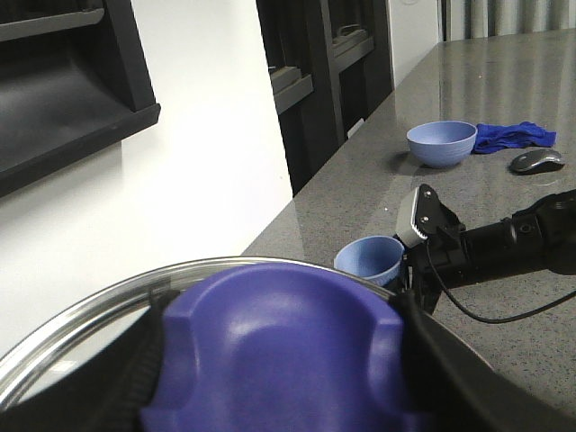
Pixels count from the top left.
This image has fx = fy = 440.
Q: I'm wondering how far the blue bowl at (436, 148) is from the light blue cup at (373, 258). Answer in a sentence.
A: The segment joining the light blue cup at (373, 258) and the blue bowl at (436, 148) has a length of 43.9 cm.
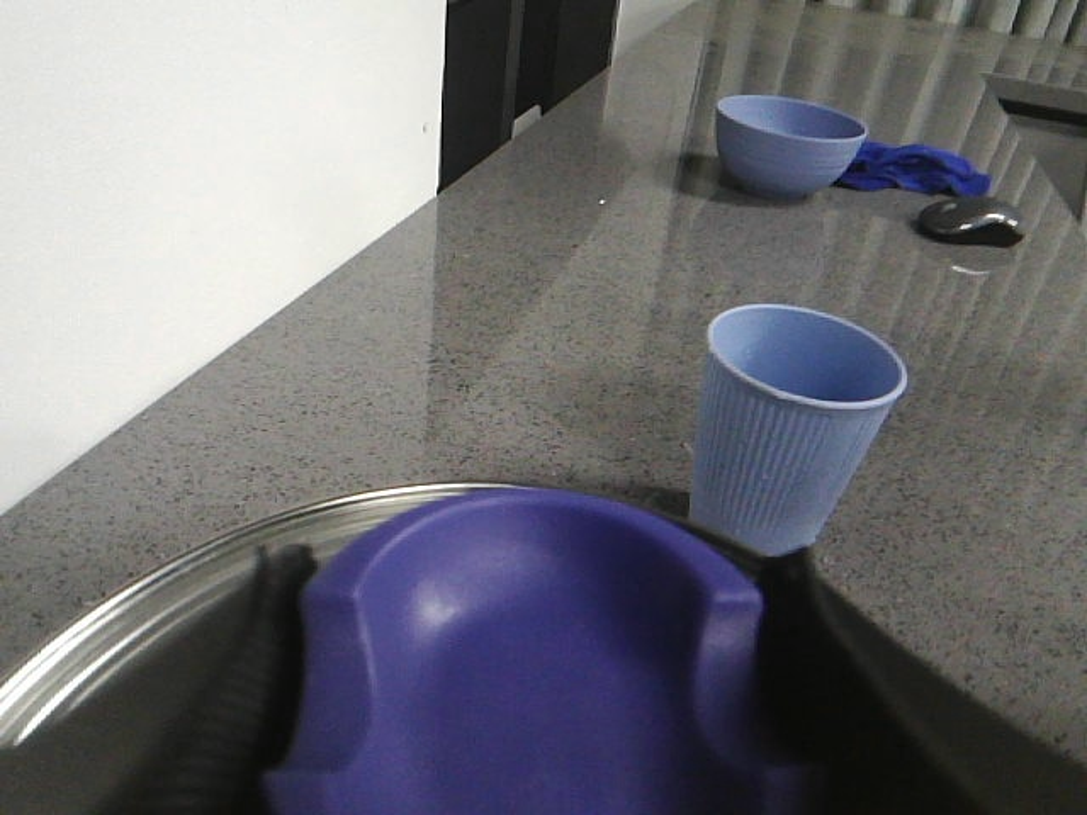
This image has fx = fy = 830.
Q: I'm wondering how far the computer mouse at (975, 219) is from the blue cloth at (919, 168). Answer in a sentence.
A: The segment joining the blue cloth at (919, 168) and the computer mouse at (975, 219) has a length of 14.8 cm.
